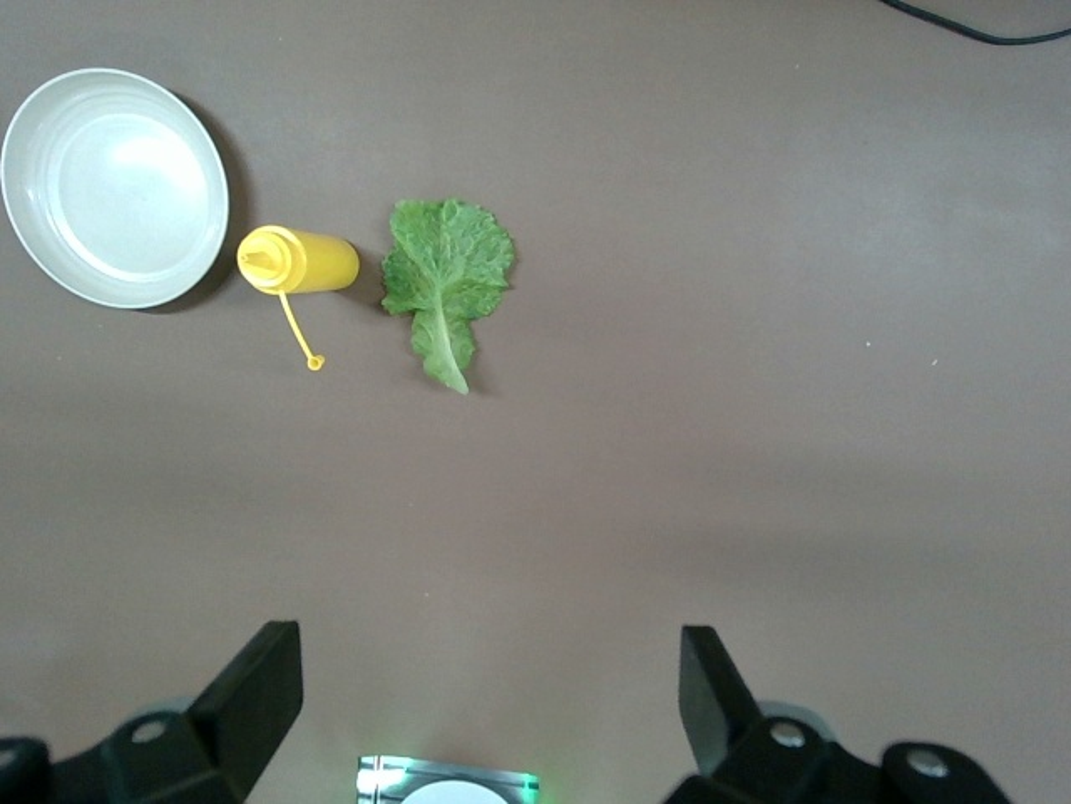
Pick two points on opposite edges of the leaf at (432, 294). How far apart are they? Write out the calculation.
Actual size ≈ 13.5 cm
Opposite edges: (413, 346), (467, 203)
Size in the image = √((467 - 413)² + (346 - 203)²) = 153 px
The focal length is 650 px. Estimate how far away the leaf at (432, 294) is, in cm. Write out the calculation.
Distance from the camera = focal length · actual size / size in the image = 650 · 13.5 / 153 = 57.4 cm
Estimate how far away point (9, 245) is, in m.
0.598
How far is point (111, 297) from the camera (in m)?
0.587
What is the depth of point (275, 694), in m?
0.135
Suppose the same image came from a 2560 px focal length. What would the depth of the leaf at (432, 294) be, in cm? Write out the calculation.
Distance from the camera = focal length · actual size / size in the image = 2560 · 13.5 / 153 = 225.9 cm
